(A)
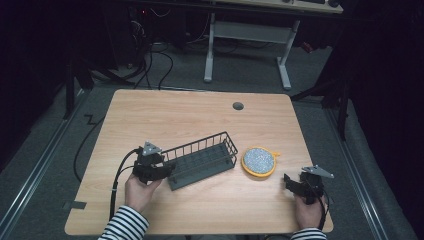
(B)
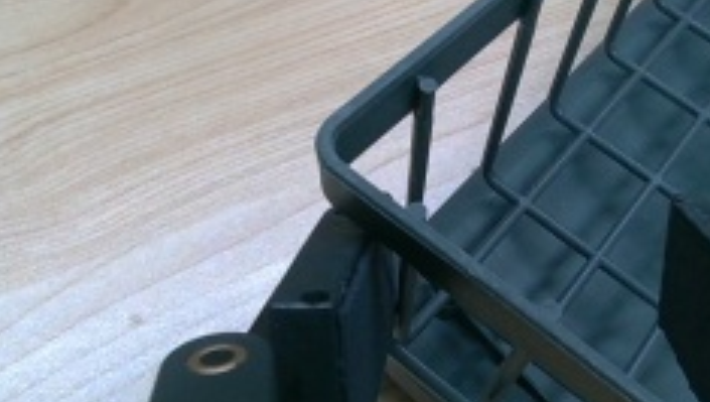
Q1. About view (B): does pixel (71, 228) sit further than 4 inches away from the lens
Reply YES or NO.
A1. YES

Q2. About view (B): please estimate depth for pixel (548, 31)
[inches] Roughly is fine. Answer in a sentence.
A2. Measured from the camera, pixel (548, 31) is 9 inches away.

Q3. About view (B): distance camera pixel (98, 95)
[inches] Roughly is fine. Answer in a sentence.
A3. Relative to the camera, pixel (98, 95) sits at a depth of 9 inches.

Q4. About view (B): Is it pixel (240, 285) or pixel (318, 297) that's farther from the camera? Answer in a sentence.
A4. Comparing pixel (240, 285) with pixel (318, 297), the object at greater depth is pixel (240, 285).

